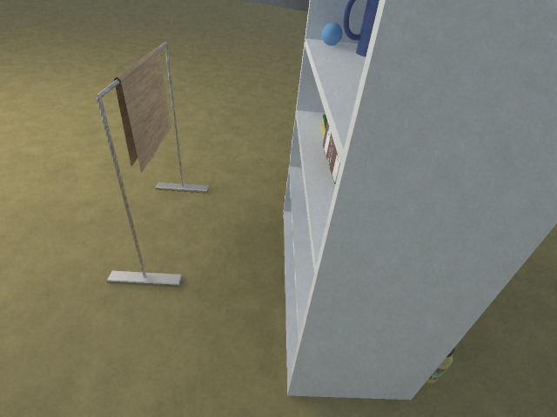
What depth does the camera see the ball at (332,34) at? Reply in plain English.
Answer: About 60.9 cm.
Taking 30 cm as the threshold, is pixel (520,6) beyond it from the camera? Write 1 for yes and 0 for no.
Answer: 0
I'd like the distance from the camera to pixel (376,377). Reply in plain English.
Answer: Close to 52.8 cm.
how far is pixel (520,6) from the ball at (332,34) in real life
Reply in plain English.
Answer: About 45.3 cm, straight-line.
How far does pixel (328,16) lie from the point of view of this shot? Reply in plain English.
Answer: It's roughly 64.7 cm from the lens.
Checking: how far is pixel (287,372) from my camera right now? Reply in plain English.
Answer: I'd estimate 59.4 cm.
